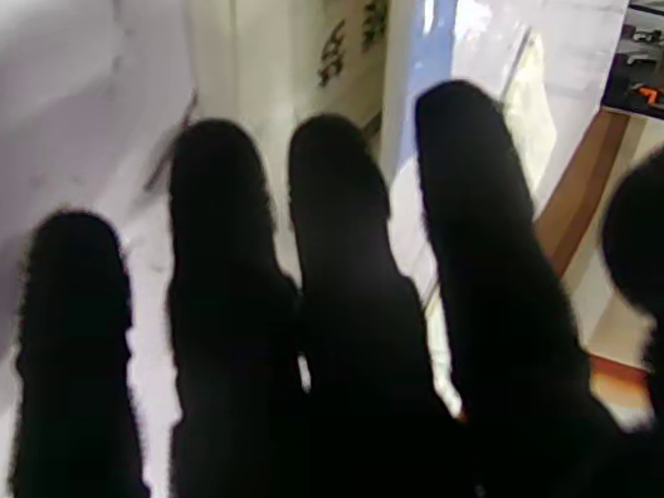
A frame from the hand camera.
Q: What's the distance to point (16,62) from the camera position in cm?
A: 10.8
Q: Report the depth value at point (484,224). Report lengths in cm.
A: 9.8
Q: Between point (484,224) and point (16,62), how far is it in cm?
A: 7.7
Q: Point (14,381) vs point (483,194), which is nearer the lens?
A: point (483,194)
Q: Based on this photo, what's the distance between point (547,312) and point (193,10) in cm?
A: 9.1
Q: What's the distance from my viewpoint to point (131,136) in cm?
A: 13.6
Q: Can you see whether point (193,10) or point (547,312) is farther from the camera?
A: point (193,10)
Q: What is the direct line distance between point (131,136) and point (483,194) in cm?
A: 7.3
